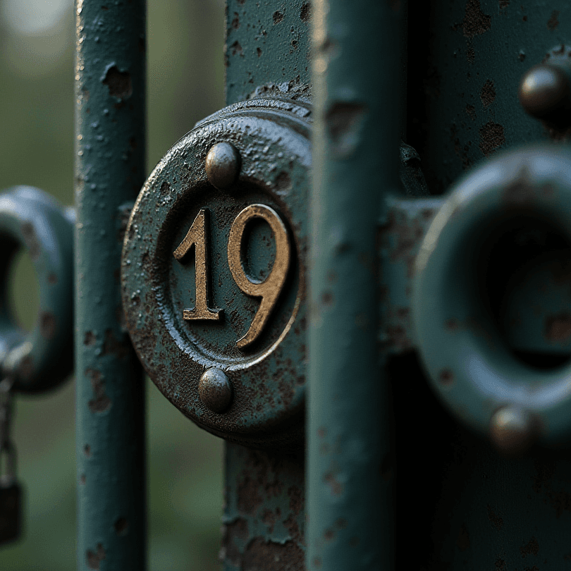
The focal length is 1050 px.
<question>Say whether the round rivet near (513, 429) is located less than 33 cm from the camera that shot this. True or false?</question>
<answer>True.</answer>
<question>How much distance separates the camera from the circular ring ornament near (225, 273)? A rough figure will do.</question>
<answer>About 31 cm from the camera.</answer>
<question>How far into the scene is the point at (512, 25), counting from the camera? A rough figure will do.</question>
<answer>About 29 cm.</answer>
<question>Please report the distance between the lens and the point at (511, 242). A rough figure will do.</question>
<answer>The camera is 26 cm from the point at (511, 242).</answer>
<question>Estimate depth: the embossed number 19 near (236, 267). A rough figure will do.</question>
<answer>It's roughly 30 cm from the lens.</answer>
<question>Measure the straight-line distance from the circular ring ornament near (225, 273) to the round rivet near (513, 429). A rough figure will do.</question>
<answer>Around 10 cm, point to point.</answer>
